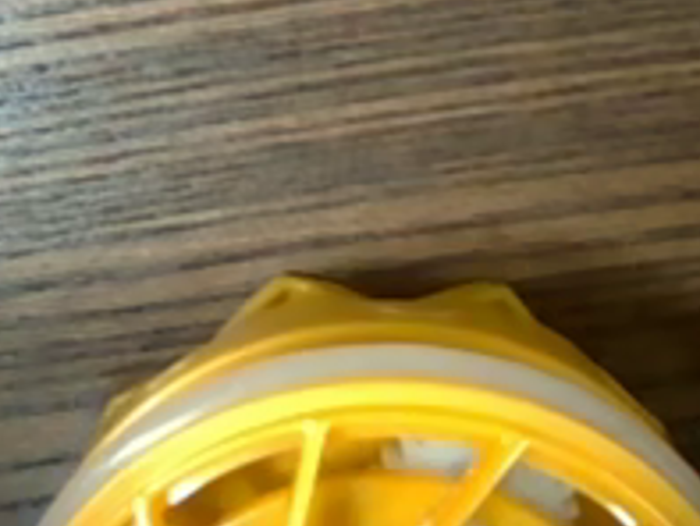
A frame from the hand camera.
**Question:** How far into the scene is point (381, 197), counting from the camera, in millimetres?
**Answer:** 91 millimetres.

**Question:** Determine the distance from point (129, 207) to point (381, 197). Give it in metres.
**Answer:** 0.020 metres.

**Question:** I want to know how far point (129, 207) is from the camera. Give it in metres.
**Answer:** 0.092 metres.

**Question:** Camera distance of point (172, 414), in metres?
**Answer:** 0.075 metres.

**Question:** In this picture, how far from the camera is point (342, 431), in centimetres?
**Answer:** 7.3 centimetres.

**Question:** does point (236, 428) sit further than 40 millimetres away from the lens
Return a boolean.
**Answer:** True

